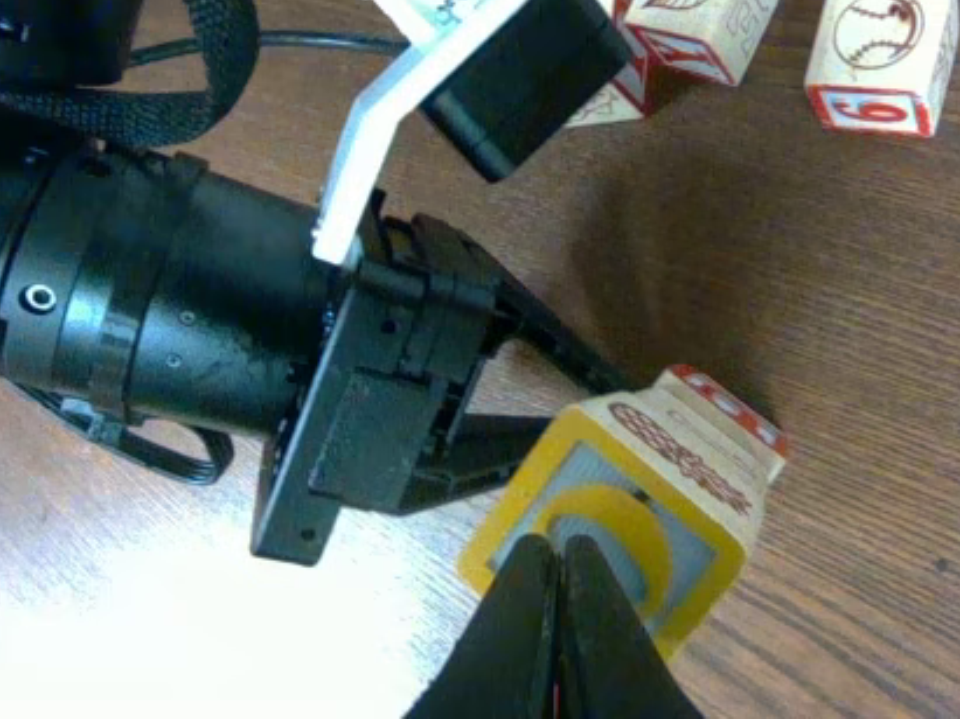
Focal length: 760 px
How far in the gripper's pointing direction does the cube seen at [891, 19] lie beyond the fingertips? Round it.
~5 in
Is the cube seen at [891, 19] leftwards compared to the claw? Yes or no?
No
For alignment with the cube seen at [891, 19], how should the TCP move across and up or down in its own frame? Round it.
Right by 3 in; up by 2 in
